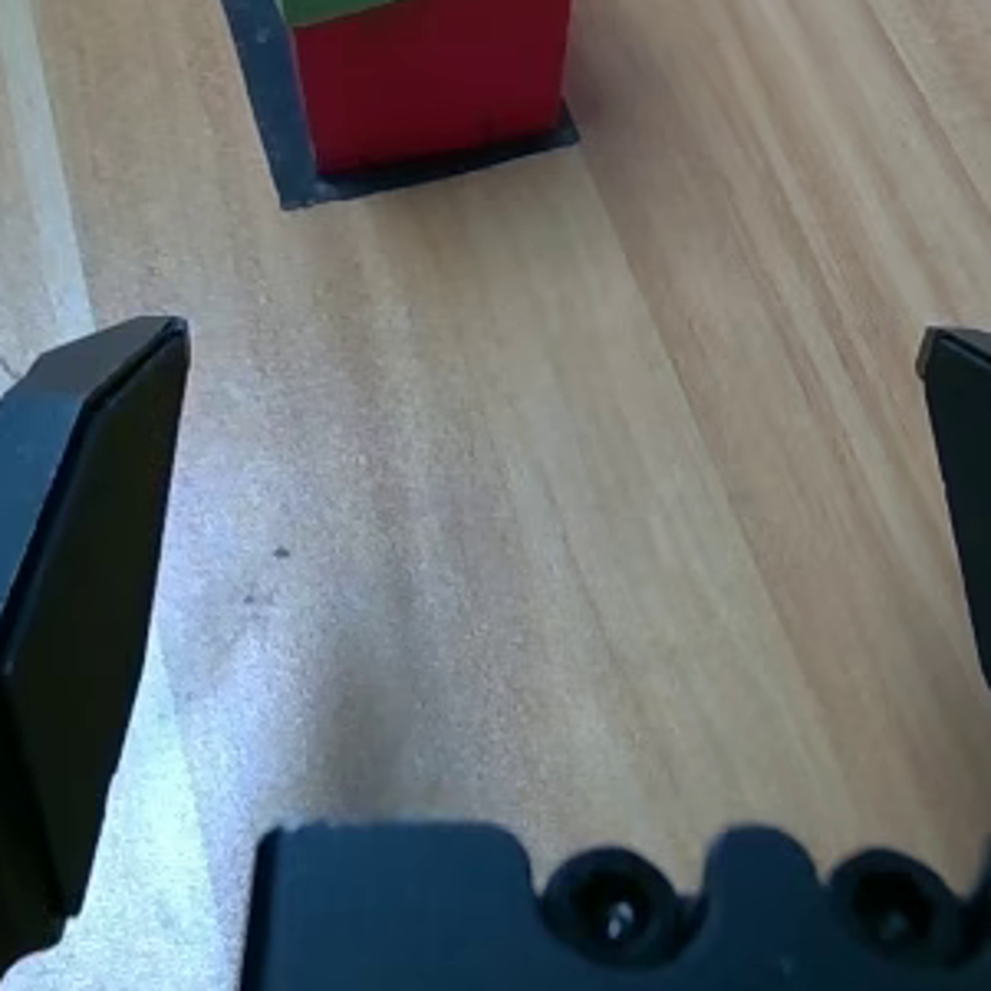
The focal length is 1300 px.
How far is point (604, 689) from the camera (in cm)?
17.2
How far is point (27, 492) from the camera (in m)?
0.094
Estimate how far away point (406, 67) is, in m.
0.191
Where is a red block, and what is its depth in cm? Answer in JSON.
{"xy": [452, 67], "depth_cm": 19.3}
